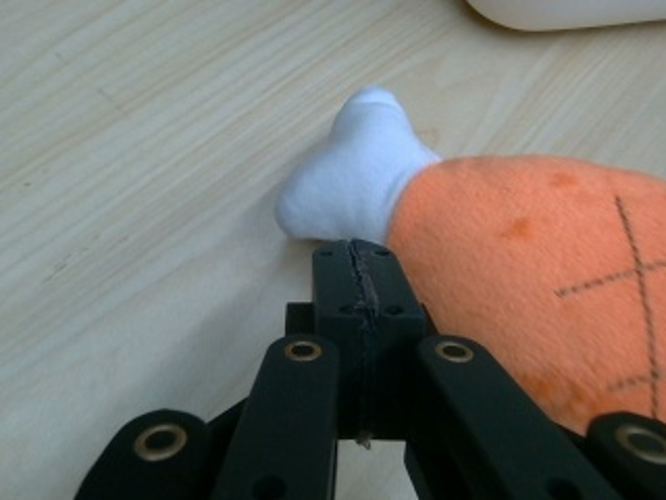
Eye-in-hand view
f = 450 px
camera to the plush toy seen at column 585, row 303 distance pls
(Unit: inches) 4.2 inches.
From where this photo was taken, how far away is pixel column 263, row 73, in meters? 0.175 meters.
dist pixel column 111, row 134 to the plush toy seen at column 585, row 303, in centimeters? 15.7 centimeters.
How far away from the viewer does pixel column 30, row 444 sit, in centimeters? 11.8 centimeters.
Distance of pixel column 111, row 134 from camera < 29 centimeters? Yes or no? Yes.
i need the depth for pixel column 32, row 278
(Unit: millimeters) 135 millimeters.
